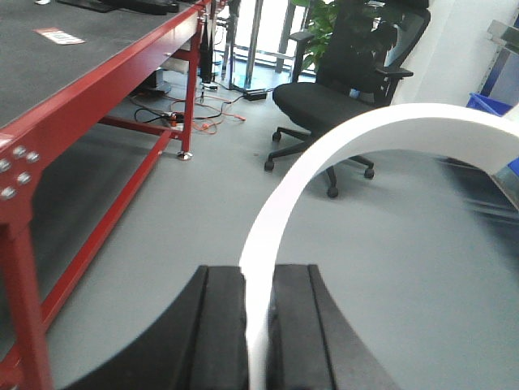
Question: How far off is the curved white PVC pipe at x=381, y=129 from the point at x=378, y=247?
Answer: Measured point to point, the point at x=378, y=247 and the curved white PVC pipe at x=381, y=129 are 6.0 feet apart.

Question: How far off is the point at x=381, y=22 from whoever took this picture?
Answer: The point at x=381, y=22 lies at roughly 7.8 feet from the camera.

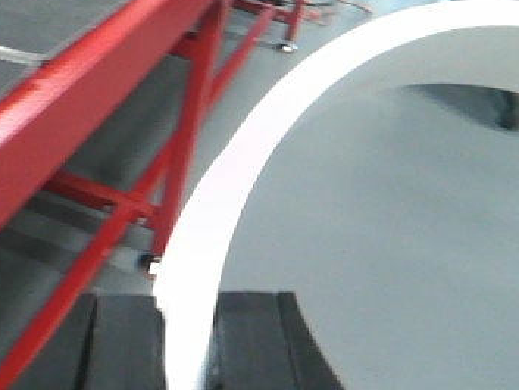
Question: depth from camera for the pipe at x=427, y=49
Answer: The range from the camera to the pipe at x=427, y=49 is 0.5 feet.

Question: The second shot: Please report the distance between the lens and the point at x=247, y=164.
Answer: Measured from the camera, the point at x=247, y=164 is 0.4 feet away.

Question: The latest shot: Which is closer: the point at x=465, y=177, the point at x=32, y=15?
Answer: Comparing the point at x=465, y=177 and the point at x=32, y=15, the smaller distance from the camera belongs to the point at x=32, y=15.

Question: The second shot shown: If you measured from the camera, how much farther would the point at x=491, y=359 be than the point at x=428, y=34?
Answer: With the point at x=428, y=34 set to zero depth, the point at x=491, y=359 sits at 7.8 feet.

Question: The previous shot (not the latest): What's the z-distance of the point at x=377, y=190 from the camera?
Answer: The photo places the point at x=377, y=190 at a depth of 7.5 feet.

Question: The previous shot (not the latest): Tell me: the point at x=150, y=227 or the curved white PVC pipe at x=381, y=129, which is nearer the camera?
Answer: Of the point at x=150, y=227 and the curved white PVC pipe at x=381, y=129, the camera is closer to the curved white PVC pipe at x=381, y=129.

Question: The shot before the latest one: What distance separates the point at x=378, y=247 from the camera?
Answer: The point at x=378, y=247 sits 6.1 feet from the camera.

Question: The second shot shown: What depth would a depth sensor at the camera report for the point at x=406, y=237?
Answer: Relative to the camera, the point at x=406, y=237 sits at a depth of 9.7 feet.

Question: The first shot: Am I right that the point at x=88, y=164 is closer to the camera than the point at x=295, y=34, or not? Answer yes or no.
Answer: yes

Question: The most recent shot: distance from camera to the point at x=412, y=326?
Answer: The point at x=412, y=326 appears at a camera distance of 8.4 feet.

